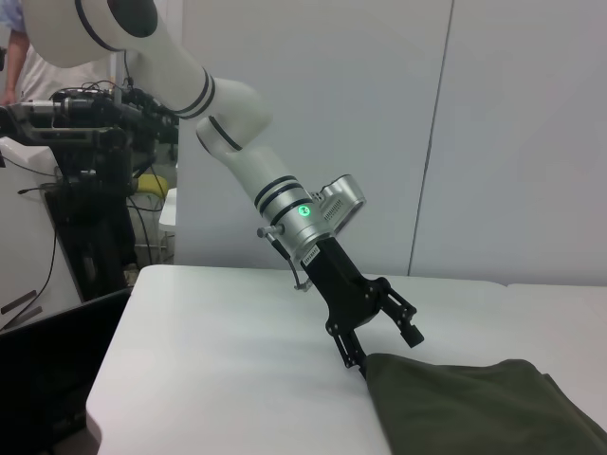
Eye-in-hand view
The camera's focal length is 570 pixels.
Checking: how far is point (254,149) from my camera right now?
Roughly 0.61 meters.
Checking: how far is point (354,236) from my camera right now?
Roughly 0.97 meters.
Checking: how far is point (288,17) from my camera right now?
Roughly 0.85 meters.
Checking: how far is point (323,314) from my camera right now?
Roughly 0.79 meters.
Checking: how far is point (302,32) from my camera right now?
Roughly 0.86 meters.
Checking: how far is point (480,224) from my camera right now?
Roughly 0.98 meters.
